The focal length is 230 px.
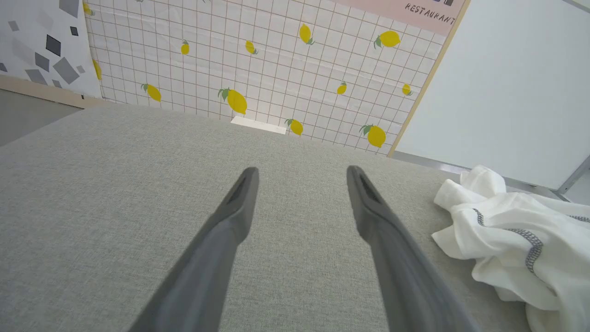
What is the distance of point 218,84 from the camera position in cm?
86.9

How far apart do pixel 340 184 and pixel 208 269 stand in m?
0.262

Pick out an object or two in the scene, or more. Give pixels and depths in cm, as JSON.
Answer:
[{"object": "garment", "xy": [520, 240], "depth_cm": 19.0}]

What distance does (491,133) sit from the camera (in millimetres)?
1095

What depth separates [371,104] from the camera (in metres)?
0.871

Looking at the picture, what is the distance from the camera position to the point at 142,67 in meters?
0.852

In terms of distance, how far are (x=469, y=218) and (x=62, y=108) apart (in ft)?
4.676

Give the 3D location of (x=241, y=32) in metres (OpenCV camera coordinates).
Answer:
(-0.182, -0.432, 0.768)

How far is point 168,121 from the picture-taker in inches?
14.59

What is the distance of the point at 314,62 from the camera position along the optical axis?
80.4 cm

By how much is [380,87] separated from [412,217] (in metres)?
0.671

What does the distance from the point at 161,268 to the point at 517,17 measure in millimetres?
1357

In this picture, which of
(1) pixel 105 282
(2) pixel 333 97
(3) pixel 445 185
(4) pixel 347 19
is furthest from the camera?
(2) pixel 333 97

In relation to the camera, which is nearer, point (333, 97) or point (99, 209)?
point (99, 209)

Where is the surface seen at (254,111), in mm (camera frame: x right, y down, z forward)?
(-162, -188, 921)

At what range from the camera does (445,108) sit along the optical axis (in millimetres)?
1046

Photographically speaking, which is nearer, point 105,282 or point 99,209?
point 105,282

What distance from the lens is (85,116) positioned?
34.1cm
